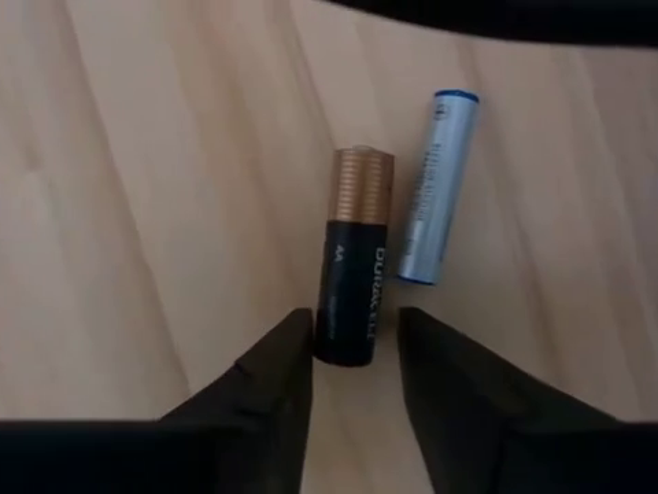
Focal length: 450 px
**Would the blue end cap located at (459,93) sit on the left once the photo is rotated through 180 degrees?**
yes

**Should the camera pan left to bring the blue end cap located at (459,93) to the centre of the shot?**
no

